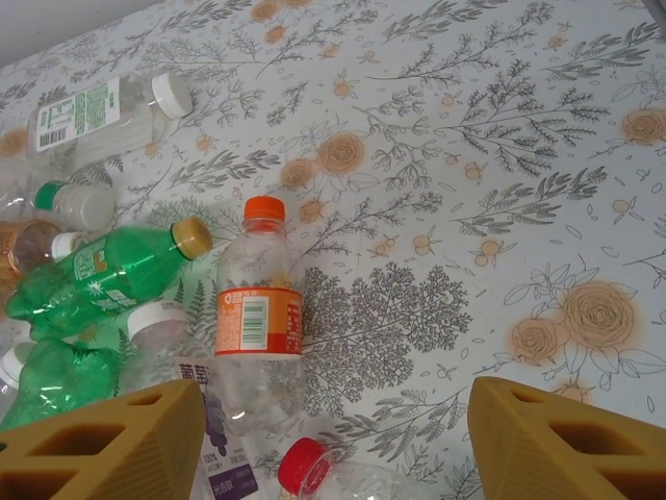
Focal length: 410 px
The camera is separated from the surface at [349, 257] by 31 cm.
The vector from the surface at [349, 257] to the orange-labelled bottle @ [257, 318] has a length of 9 cm.
The camera sees the orange-labelled bottle @ [257, 318] at a depth of 25 cm.
Judging by eye, the surface at [295, 303] is 27 cm from the camera.
In camera coordinates, the surface at [541, 104] has a depth of 31 cm.
Seen from the camera, the surface at [221, 288] lies at a depth of 27 cm.
